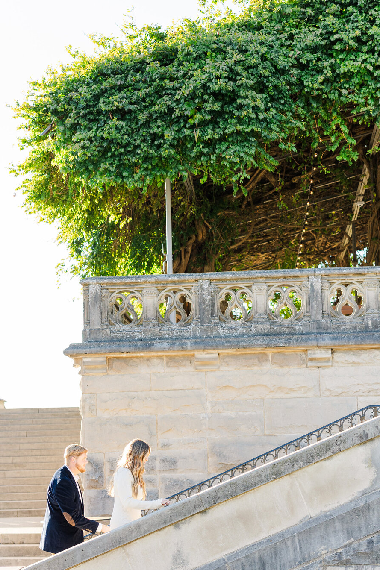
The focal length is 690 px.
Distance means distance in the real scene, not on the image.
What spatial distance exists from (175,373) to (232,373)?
29.2 inches

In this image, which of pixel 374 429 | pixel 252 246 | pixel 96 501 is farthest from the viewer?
pixel 252 246

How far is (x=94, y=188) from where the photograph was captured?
10.1 meters

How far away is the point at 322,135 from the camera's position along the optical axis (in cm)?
1229

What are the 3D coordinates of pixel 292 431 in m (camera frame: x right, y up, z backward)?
(1.32, -1.89, -8.83)

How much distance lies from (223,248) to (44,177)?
4241mm

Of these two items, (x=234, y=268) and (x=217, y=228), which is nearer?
(x=217, y=228)

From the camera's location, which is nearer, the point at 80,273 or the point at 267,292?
the point at 267,292

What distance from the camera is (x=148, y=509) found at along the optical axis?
5812 mm

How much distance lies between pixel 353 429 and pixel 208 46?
654 cm

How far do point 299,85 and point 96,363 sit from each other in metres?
4.90

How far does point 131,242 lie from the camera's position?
12870 mm

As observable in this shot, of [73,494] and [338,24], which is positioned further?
[338,24]

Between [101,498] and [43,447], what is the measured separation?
390 centimetres

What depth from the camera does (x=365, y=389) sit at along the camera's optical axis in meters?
8.90

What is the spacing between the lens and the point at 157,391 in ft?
29.5

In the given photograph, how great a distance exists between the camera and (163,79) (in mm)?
9950

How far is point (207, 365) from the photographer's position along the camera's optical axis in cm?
898

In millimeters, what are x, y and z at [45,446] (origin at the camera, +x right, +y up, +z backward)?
(-2604, -2907, -12284)

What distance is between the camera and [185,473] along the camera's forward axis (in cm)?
881

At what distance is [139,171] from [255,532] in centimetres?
591

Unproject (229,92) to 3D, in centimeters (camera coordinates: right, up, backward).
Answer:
(56, 270, -972)

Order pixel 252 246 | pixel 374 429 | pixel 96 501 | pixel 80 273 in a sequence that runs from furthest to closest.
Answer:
pixel 252 246, pixel 80 273, pixel 96 501, pixel 374 429
